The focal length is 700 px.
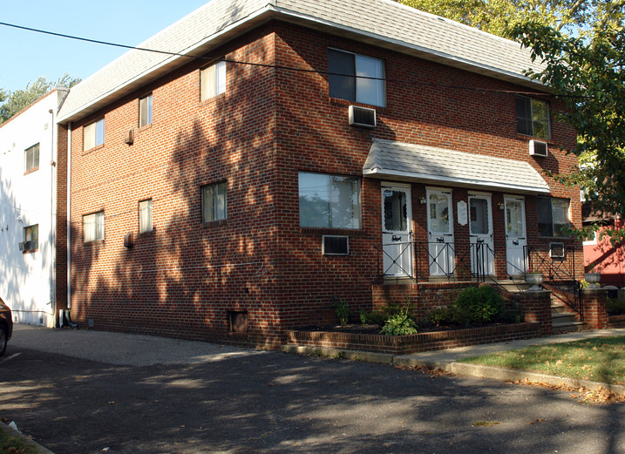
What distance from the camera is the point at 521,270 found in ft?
62.8

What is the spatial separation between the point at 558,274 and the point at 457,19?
18.3 m

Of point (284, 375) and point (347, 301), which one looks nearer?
point (284, 375)

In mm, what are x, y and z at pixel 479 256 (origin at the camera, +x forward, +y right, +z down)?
(17803, 4171, 730)

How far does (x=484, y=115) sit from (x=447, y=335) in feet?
26.0

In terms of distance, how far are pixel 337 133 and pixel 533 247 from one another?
24.1 feet

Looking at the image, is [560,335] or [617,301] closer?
[560,335]

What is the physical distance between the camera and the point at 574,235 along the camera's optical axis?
10.9 meters

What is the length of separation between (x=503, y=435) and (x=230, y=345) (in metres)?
8.79

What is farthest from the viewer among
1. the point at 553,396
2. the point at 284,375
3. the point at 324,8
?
the point at 324,8

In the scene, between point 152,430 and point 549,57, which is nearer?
point 152,430

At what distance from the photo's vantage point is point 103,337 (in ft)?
59.4

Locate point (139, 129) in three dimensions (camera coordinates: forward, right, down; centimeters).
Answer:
(1915, -476, -269)

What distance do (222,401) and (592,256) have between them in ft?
95.2

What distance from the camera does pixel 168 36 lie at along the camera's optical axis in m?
17.9

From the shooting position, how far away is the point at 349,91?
15.6 metres

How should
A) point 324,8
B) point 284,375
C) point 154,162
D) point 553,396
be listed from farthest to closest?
point 154,162, point 324,8, point 284,375, point 553,396

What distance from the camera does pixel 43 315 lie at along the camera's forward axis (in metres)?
23.2

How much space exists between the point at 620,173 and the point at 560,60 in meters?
1.89

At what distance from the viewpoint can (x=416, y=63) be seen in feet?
56.0

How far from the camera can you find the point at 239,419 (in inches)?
318

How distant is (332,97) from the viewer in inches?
602

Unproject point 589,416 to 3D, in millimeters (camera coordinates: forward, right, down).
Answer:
(7897, 3015, 2055)
